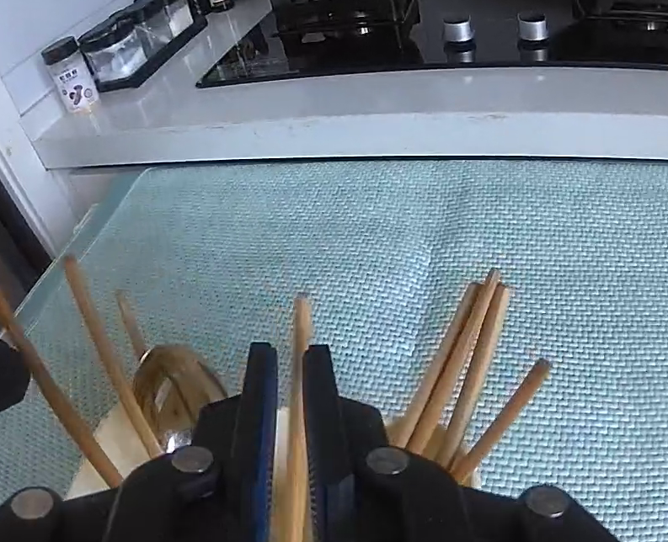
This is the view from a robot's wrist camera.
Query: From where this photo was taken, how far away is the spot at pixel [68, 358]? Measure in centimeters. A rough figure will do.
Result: 42 centimetres from the camera.
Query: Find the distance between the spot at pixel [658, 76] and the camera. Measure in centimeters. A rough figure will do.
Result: I'd estimate 44 centimetres.
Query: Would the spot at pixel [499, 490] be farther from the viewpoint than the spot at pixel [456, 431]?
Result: Yes.
